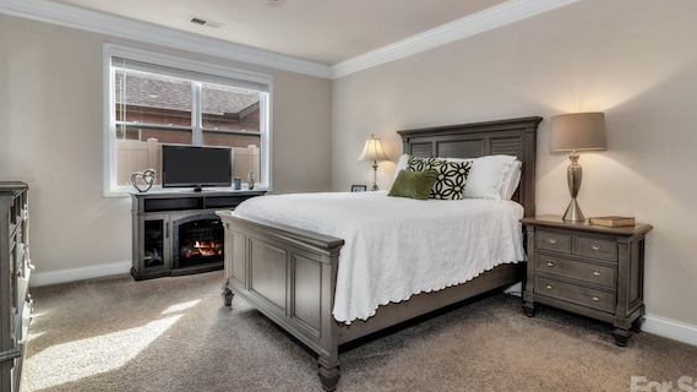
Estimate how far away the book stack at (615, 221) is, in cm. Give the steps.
Opposite edges: (588, 221), (635, 221)
True span ≈ 32.7 cm
Span in pixels = 635 - 588 = 47 px
Focal length ≈ 370 px
Depth = focal length × true span / span in pixels = 370 × 32.7 / 47 = 257.4 cm
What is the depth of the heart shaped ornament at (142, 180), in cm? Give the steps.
Opposite edges: (130, 180), (155, 180)
True span ≈ 27.4 cm
Span in pixels = 155 - 130 = 25 px
Depth = focal length × true span / span in pixels = 370 × 27.4 / 25 = 405.5 cm
